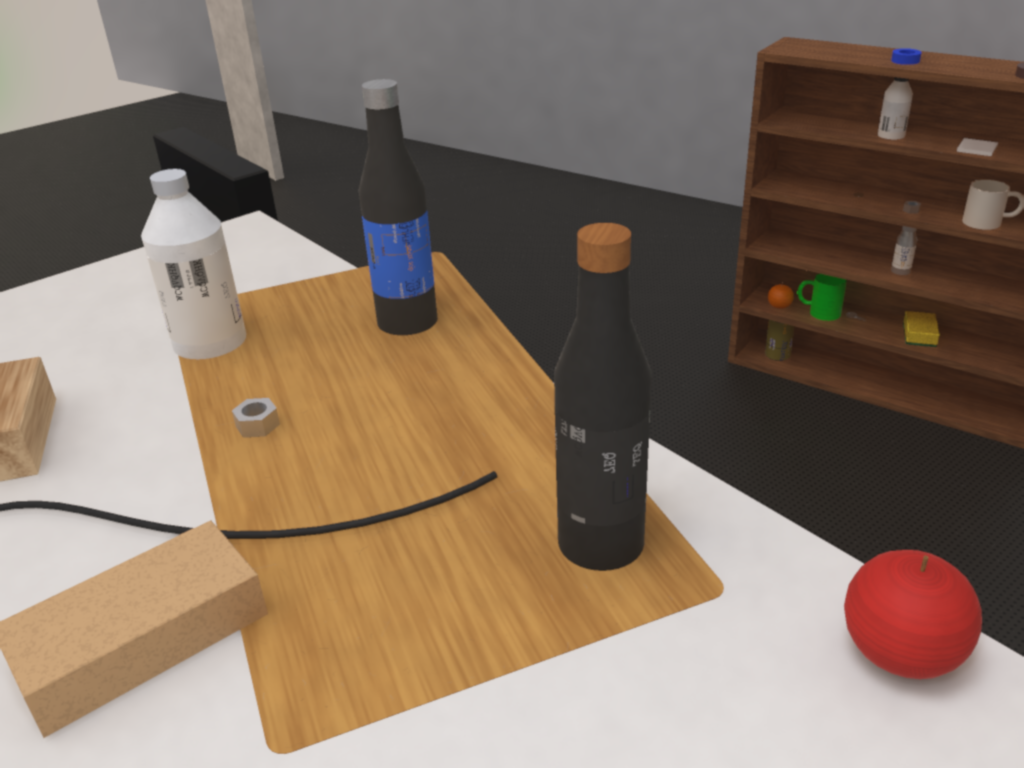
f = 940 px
Input: Does the camera see the nut seen at x=256, y=417 at a greater distance than point x=854, y=525?
Output: No
Input: The bottle seen at x=395, y=220 vs point x=150, y=646: is the first one farther from the camera?
Output: Yes
Input: From this vantage point, how far off is point x=986, y=357 (cm)? Roughly is fine.
Output: Maybe 218 centimetres.
Input: distance camera point x=919, y=615
Measure in cm. Roughly is fine.
Output: Close to 51 centimetres.
Input: How much distance separates the camera from point x=156, y=526 (cm)? Roughly is fine.
Output: The camera is 68 centimetres from point x=156, y=526.
Input: How much greater is the camera distance to point x=283, y=200 than to point x=588, y=381 (cm)? Roughly is fine.
Output: Roughly 309 centimetres.
Input: Quick check: how far is the bottle seen at x=395, y=220 from the nut seen at x=256, y=417 (cm)? Roughly is fine.
Output: That's roughly 21 centimetres.
Input: Measure point x=986, y=357 to point x=854, y=525, straight line. Measure in cm. Roughly is fine.
Output: About 56 centimetres, straight-line.
